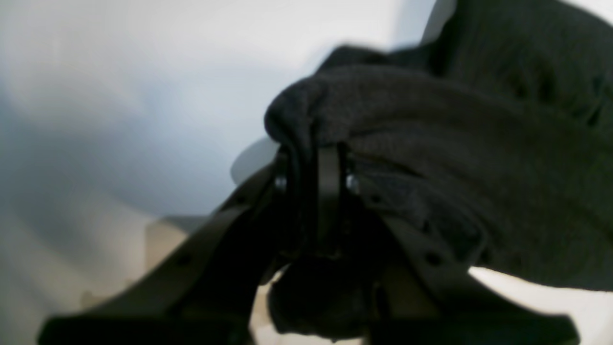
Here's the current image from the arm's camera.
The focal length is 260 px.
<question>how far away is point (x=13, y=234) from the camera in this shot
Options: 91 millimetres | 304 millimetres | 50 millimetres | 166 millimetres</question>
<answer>166 millimetres</answer>
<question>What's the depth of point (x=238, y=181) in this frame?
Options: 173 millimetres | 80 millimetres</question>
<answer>173 millimetres</answer>
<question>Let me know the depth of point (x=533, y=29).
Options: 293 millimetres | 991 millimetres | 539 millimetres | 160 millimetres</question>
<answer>160 millimetres</answer>
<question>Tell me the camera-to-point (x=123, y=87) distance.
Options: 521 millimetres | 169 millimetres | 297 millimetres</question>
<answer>169 millimetres</answer>
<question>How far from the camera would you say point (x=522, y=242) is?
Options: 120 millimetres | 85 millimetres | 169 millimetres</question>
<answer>169 millimetres</answer>
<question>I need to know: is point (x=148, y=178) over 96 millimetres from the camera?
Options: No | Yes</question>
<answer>Yes</answer>
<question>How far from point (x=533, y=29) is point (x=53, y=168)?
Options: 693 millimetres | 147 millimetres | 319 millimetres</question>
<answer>319 millimetres</answer>
